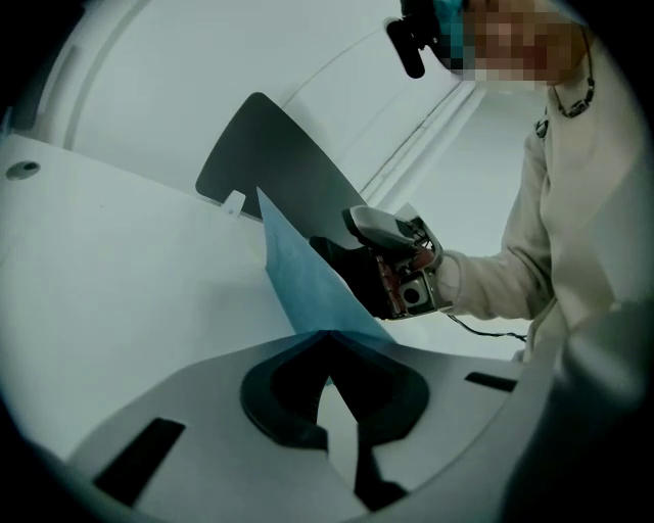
Prompt: Is the spot at pixel (205, 148) or the spot at pixel (422, 168) the nearer one?
Response: spot at pixel (205, 148)

Prompt: distance camera the spot at pixel (284, 138)
Answer in cm. Just the number.
Response: 28

Prompt: Tell me the distance between the camera and the spot at pixel (201, 149). Answer in cm. Just the number.
Response: 23

Prompt: Depth to the spot at pixel (388, 183), please. Answer in cm. Just the number.
Response: 64

Prompt: Judge whether the spot at pixel (334, 152) lies more than 60 cm away from the camera. Answer yes or no.
Response: no

Prompt: Measure how far the spot at pixel (205, 148) and the spot at pixel (334, 152) are from each other. Answer in cm. Just the number.
Response: 35

Prompt: Let me know the depth of the spot at pixel (227, 185). Answer in cm. Just the number.
Response: 28

